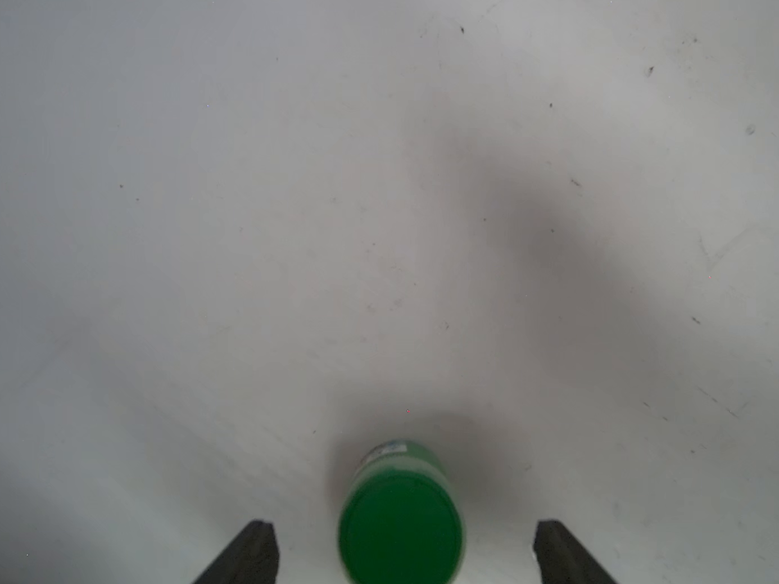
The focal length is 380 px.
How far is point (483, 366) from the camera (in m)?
0.131
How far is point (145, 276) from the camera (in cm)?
13.0
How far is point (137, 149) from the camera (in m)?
0.134
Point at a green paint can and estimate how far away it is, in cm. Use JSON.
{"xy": [401, 520], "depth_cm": 9.3}
